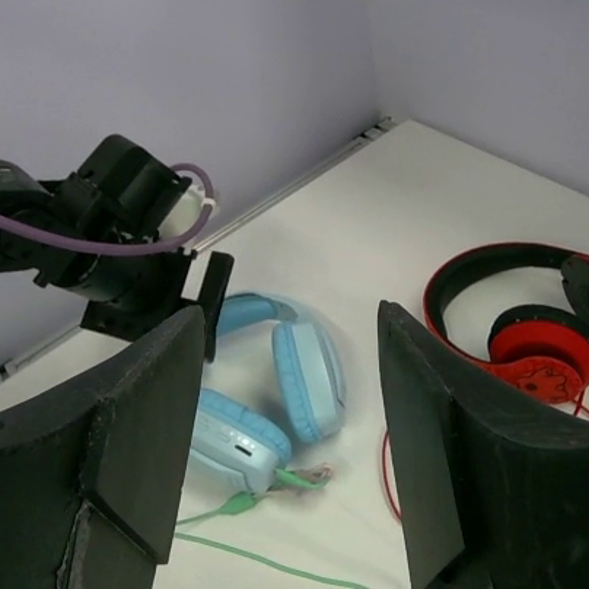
Query: After rotating the frame by 180°, which direction from the headphones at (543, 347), right or left, would you look to find the ear cup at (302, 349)?
Result: right
Query: If the gripper moved right, as seen from its wrist camera, would that carry it toward the headphones?
Result: yes
